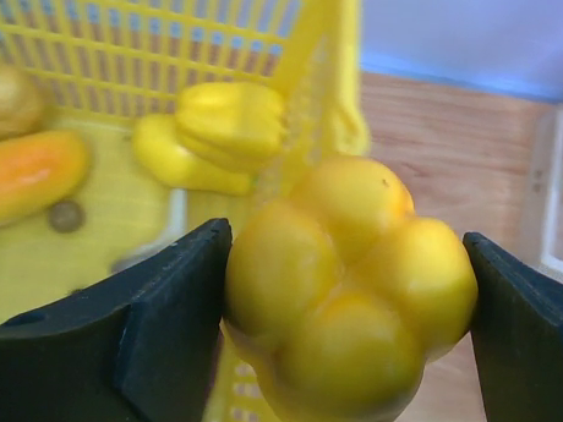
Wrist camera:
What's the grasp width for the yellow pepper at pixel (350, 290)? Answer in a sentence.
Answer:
The yellow pepper at pixel (350, 290) is roughly 58mm across.
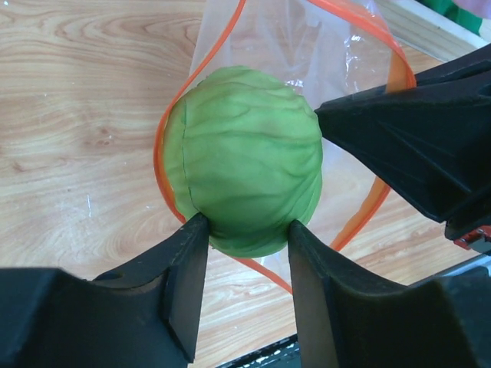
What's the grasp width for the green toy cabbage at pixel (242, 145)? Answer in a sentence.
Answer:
The green toy cabbage at pixel (242, 145) is roughly 82mm across.
